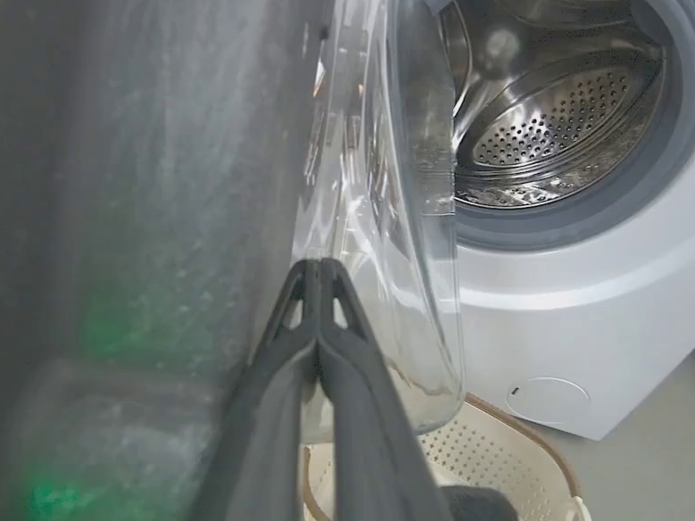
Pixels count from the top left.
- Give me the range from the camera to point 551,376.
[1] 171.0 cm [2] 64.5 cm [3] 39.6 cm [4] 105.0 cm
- 2
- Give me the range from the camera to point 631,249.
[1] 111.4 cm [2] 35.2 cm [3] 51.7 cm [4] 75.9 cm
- 3
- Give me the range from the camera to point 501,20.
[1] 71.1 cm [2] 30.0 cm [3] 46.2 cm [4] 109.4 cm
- 1
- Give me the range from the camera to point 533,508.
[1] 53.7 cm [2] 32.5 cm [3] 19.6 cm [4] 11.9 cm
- 1
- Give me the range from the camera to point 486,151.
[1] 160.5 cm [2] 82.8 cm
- 2
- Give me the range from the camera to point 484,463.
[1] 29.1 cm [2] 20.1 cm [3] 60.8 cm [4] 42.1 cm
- 3
